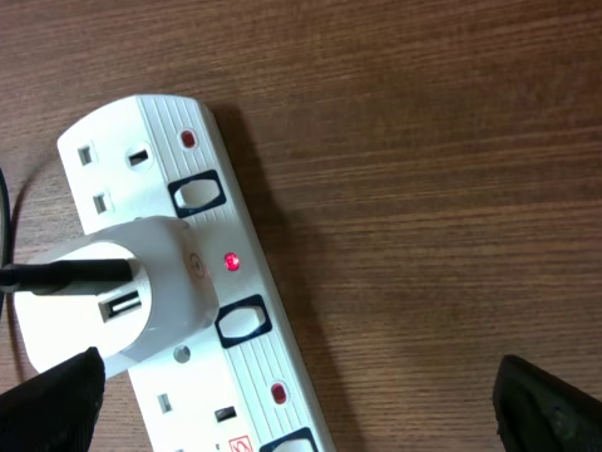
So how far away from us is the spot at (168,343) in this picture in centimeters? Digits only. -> 13.7
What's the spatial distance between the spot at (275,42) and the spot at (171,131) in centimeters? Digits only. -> 6.3
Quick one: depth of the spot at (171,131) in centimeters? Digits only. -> 17.0
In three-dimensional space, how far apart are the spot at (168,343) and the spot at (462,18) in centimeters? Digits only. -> 17.1
